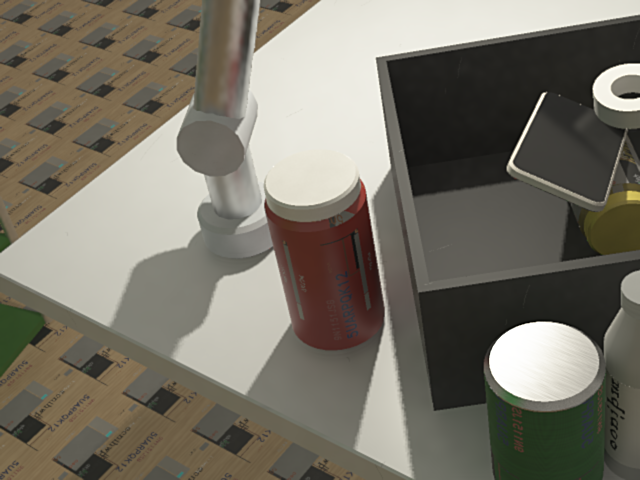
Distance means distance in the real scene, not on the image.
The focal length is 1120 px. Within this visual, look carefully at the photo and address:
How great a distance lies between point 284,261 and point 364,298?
6.9 cm

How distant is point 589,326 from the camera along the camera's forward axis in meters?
0.765

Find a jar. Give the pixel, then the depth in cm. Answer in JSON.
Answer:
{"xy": [325, 248], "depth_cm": 79.8}

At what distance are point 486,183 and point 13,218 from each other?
141.2cm

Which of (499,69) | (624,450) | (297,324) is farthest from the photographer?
(499,69)

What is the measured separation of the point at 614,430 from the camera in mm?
720

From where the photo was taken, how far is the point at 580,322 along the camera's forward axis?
2.501ft

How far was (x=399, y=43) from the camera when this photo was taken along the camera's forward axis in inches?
47.51

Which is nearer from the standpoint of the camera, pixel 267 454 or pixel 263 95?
pixel 263 95

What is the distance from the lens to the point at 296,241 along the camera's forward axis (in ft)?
2.615

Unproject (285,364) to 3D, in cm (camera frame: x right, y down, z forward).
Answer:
(-2.7, 9.7, 87.1)

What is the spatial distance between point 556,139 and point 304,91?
36.6 centimetres

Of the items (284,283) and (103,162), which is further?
(103,162)

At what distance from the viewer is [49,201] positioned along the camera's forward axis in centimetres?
221.8

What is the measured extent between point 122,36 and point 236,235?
6.057 feet

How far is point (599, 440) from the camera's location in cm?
70.4

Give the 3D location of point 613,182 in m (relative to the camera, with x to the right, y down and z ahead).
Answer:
(0.230, -0.045, 0.872)

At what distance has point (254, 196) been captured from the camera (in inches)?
37.71
